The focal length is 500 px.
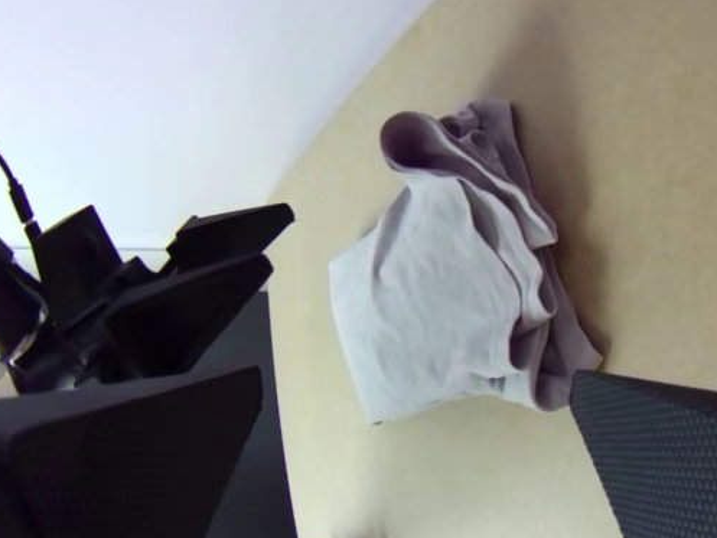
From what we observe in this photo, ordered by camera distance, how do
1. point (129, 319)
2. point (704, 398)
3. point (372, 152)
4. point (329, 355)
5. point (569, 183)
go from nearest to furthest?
point (704, 398) < point (129, 319) < point (569, 183) < point (372, 152) < point (329, 355)

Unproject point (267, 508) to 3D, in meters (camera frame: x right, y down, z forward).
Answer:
(-0.356, 0.887, 1.673)

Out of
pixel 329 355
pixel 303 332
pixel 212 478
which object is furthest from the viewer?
pixel 303 332

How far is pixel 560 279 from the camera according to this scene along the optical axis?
308mm

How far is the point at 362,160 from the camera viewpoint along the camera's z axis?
0.579 m

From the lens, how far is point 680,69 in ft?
0.707

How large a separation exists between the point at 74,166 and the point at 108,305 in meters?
0.640

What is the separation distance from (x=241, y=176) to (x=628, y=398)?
84.7cm

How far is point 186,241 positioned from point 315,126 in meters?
0.464

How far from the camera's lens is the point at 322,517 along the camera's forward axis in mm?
735

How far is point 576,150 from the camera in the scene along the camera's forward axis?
29.2 centimetres

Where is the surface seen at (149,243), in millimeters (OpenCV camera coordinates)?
(-519, -61, 1150)

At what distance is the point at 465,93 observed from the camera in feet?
1.309

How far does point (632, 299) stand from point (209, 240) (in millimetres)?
258

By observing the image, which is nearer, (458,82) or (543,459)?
(543,459)

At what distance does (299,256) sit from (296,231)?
44 millimetres

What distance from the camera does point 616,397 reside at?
82 millimetres

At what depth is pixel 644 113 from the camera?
242mm

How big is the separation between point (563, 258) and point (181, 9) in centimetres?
44.4

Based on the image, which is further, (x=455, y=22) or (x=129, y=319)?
(x=455, y=22)

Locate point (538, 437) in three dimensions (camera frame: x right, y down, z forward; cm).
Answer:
(12.6, 12.2, 32.3)

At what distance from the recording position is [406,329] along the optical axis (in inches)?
16.69
